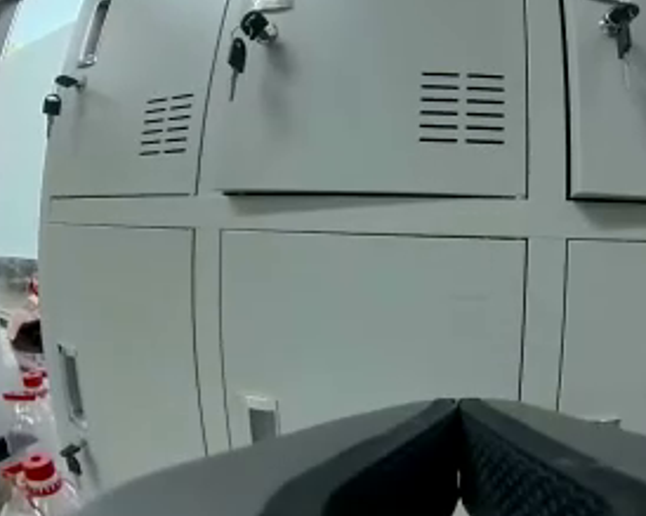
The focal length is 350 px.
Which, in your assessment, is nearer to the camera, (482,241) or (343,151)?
(482,241)

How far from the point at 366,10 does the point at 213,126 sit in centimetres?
17.3

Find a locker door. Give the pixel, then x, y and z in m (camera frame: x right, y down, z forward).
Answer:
(385, 31), at (0.041, -0.187, 0.261)

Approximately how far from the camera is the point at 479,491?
0.087 metres

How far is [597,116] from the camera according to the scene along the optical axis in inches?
7.41

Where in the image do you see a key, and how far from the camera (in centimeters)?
(236,53), 26.6 centimeters

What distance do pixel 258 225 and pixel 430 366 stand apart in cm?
18.5

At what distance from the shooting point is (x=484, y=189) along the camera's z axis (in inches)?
9.50

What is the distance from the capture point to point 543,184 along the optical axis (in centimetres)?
22.4

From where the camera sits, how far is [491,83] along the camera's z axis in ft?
0.767

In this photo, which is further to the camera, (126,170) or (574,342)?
(126,170)

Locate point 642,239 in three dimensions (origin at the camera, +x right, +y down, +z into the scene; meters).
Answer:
(0.235, -0.011, 0.194)

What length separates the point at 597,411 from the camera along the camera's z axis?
214 mm

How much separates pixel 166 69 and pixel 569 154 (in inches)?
15.80

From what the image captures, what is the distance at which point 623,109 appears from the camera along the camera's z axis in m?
0.180

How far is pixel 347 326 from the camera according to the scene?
29.0cm

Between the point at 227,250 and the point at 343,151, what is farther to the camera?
the point at 227,250

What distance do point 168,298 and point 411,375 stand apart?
0.793 feet

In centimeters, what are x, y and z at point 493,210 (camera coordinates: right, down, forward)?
(12.5, -3.5, 24.0)
